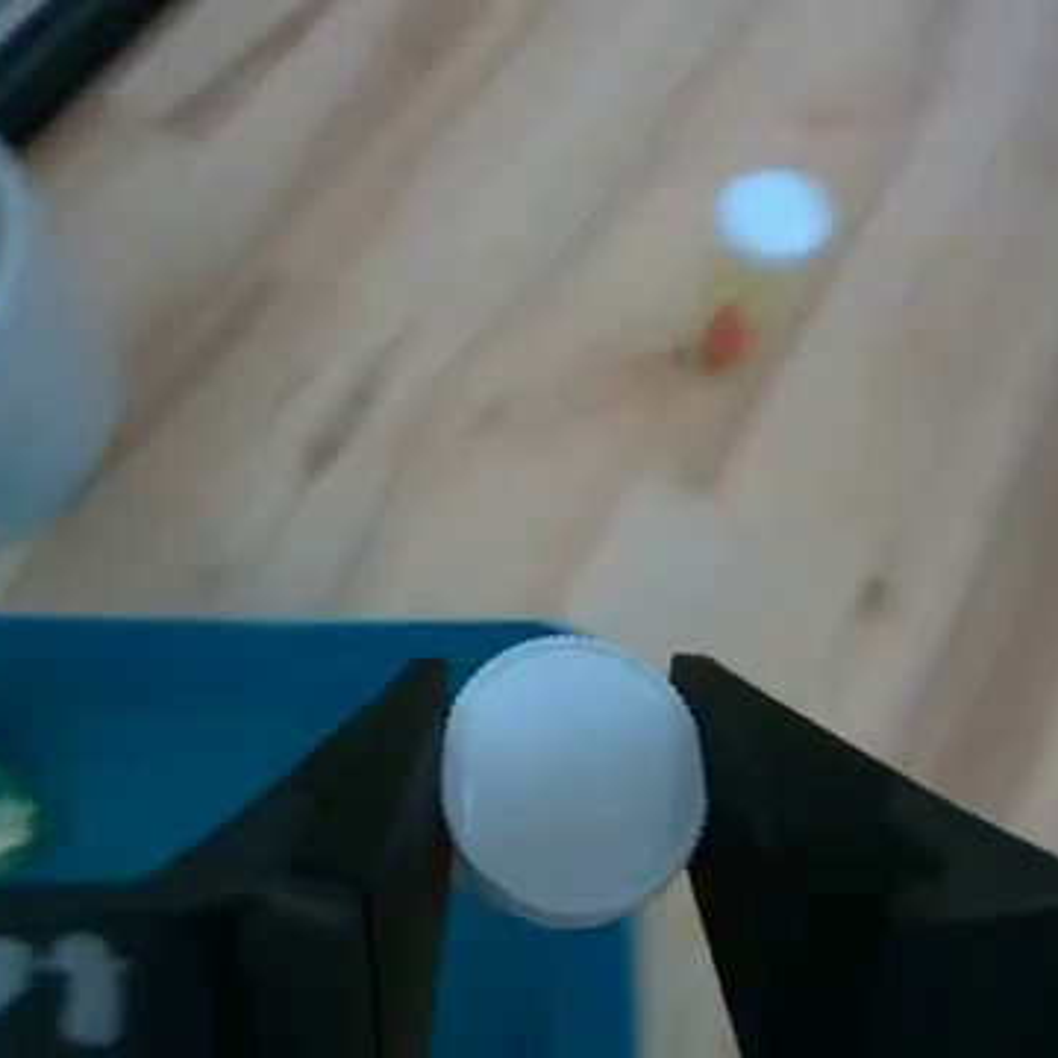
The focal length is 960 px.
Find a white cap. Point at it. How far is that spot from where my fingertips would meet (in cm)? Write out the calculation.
Where the fingertips would meet: pixel (575, 707), depth ≈ 11.0 cm
White cap: pixel (574, 792), depth ≈ 8.9 cm
Forward = object depth − fingertip depth = 8.9 − 11.0 = -2.1 cm
Right of the fingertips ≈ -0.2 cm
Down from the fingertips ≈ 0.4 cm
Straight-line distance = √(forward² + right² + down²) = √((-2.1)² + (-0.2)² + 0.4²) = 2.1 cm
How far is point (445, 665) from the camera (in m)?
0.10
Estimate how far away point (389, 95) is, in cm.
33.0
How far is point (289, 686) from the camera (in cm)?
23.0
